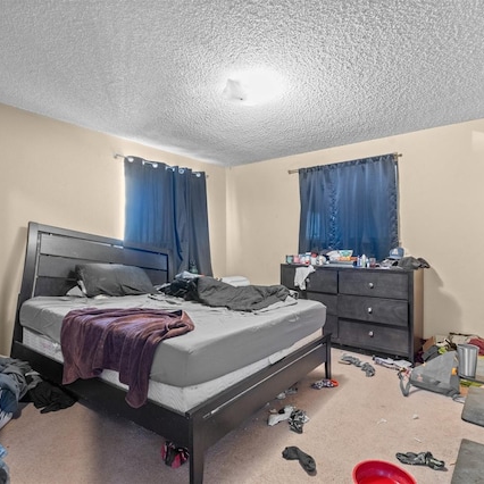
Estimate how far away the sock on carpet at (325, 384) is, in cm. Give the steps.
Edge pixels: (311, 385), (338, 382)
Real span ≈ 22.3 cm
Apparent span = √((338 - 311)² + (385 - 382)²) = 27 px
Focal length ≈ 320 px
Depth = focal length · real span / apparent span = 320 · 22.3 / 27 = 264.3 cm
